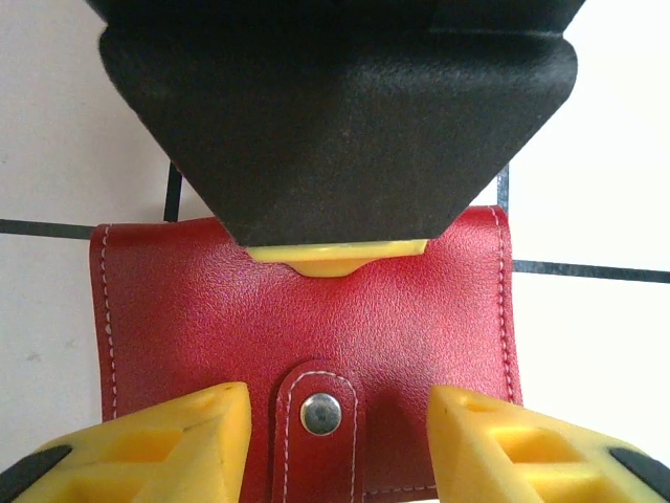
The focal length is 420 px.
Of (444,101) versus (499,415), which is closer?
(444,101)

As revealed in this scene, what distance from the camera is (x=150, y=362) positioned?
99 mm

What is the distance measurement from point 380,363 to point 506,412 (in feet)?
0.113

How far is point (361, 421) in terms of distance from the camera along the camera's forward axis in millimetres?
100

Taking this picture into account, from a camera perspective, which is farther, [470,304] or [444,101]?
[470,304]

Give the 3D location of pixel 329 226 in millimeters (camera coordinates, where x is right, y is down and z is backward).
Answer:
(-1, -4, -68)

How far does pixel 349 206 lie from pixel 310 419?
58 mm

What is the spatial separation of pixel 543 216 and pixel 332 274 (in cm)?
7.5

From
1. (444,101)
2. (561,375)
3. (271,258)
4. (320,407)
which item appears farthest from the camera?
(561,375)

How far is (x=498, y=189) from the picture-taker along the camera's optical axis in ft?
0.428

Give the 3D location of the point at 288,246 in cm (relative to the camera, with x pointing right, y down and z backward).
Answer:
(-0.8, -0.1, -7.2)

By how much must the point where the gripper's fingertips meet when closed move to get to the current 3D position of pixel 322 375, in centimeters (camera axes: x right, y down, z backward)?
(-0.4, -0.5, -0.5)

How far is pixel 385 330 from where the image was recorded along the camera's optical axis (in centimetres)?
10.4

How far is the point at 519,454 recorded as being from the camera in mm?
71

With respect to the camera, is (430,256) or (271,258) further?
(430,256)

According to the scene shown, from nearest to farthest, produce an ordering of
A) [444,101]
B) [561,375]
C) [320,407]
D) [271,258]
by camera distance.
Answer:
1. [444,101]
2. [271,258]
3. [320,407]
4. [561,375]

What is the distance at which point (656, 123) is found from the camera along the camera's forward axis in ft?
0.451

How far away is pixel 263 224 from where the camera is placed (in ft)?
0.217

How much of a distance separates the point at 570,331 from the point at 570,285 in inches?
0.56

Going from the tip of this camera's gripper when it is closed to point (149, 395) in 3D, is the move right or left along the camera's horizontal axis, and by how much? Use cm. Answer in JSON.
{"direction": "left", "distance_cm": 4.6}

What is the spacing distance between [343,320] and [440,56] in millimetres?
69

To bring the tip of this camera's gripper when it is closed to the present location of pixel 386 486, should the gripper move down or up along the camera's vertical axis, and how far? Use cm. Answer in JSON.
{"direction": "down", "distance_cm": 2.5}

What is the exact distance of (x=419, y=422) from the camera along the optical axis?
0.104 meters

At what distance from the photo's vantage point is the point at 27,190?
117 millimetres

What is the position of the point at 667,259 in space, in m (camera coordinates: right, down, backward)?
(0.109, 0.002, -0.133)

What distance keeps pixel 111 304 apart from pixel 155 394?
0.024m

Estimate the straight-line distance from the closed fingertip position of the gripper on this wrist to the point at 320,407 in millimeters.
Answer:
7
